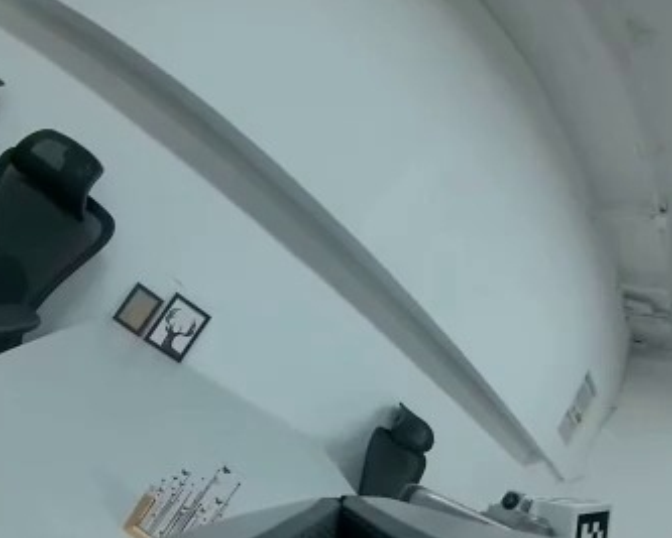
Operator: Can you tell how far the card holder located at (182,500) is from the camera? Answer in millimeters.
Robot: 267 mm
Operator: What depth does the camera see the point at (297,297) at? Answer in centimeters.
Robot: 114.9 cm
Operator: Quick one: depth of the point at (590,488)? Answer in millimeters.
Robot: 1616 mm
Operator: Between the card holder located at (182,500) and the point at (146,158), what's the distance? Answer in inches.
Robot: 41.7 in
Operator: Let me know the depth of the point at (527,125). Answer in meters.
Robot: 1.526 m
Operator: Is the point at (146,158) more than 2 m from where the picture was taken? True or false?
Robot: false
